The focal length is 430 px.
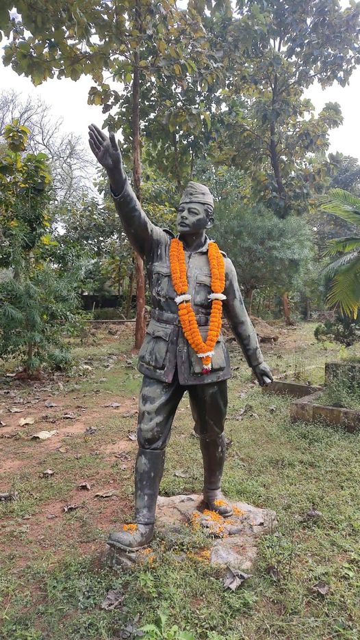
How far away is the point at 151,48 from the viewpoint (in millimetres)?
7891

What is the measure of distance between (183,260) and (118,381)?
17.2ft

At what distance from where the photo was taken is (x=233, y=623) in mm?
2166

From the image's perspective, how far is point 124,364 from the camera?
9.05 meters

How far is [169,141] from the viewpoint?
353 inches

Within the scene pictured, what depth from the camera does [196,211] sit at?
9.33ft

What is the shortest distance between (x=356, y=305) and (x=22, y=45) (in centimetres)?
536

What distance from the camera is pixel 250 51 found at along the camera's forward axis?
10.9 m

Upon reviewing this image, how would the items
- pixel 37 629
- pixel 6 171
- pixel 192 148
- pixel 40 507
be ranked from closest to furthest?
pixel 37 629 < pixel 40 507 < pixel 6 171 < pixel 192 148

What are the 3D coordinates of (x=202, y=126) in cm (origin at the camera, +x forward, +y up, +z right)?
(923, 414, 49)

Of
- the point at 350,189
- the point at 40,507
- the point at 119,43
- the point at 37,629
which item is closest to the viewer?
the point at 37,629

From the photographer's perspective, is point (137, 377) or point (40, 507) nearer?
point (40, 507)

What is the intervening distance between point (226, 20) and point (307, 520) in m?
10.3

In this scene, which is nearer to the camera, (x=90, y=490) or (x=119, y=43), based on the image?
(x=90, y=490)

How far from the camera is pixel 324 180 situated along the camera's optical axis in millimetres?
12867

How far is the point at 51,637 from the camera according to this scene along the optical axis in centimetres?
209

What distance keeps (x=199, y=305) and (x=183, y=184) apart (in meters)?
7.79

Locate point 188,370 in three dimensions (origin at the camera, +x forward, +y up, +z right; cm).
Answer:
(270, -31, 5)

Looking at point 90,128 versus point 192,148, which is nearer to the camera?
point 90,128

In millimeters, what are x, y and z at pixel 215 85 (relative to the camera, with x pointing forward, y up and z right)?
(9492, 5158, 776)

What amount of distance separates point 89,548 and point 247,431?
2.78 meters

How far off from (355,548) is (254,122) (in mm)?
12431

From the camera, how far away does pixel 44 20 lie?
4203 mm
